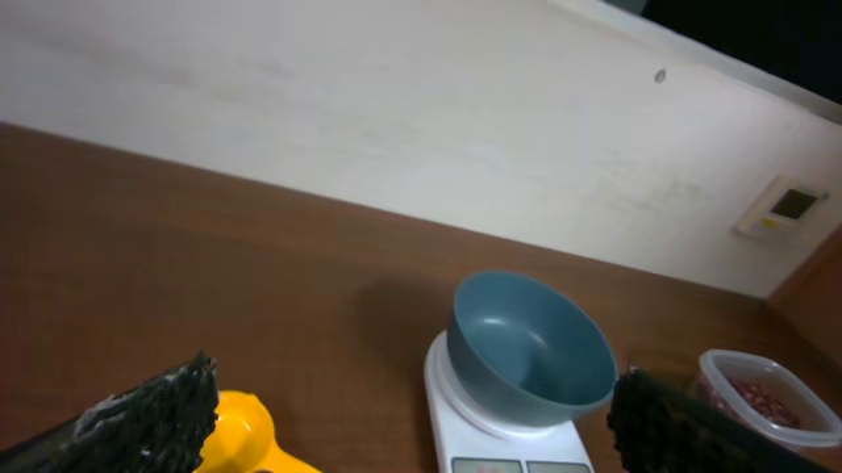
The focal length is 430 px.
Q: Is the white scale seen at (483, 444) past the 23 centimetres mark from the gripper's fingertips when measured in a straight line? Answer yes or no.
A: yes
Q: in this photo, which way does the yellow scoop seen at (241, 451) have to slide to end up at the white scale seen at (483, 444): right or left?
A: right
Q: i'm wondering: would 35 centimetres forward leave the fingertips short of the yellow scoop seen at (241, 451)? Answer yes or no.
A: no
